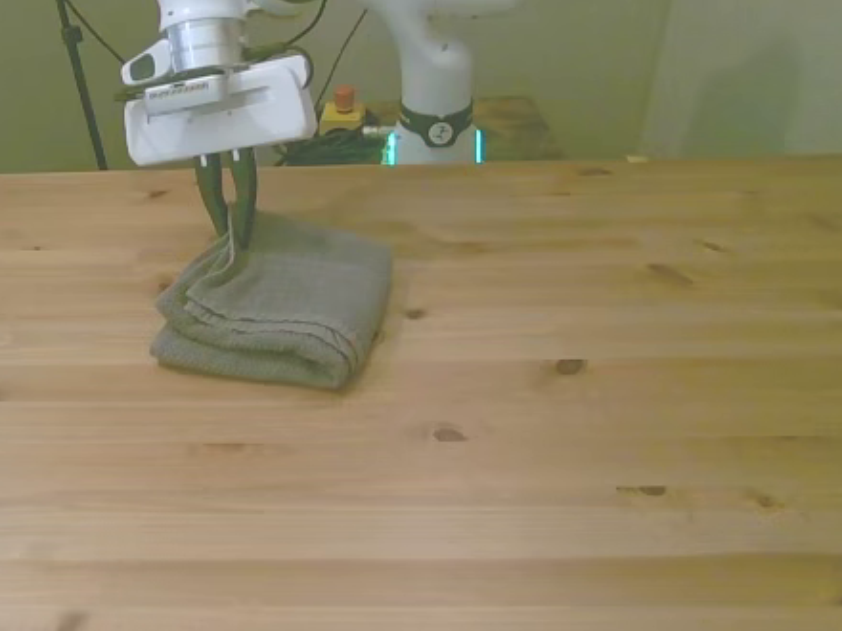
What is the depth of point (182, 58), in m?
0.724
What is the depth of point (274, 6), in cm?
74.0
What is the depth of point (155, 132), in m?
0.771
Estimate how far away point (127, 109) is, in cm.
77.2
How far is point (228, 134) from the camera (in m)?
0.745
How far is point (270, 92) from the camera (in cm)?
72.9
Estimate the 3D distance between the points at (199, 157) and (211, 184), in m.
0.030
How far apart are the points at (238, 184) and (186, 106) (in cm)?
9.5
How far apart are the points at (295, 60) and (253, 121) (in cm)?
7.2
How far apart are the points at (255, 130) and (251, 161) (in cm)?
3.5
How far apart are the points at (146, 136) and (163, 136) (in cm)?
2.0
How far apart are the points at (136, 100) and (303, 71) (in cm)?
17.7
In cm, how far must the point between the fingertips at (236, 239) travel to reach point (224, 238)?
1.3
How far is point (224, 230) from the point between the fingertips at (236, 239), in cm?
1.7
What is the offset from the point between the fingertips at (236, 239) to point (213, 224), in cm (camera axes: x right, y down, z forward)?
-2.3, -1.6, -0.6
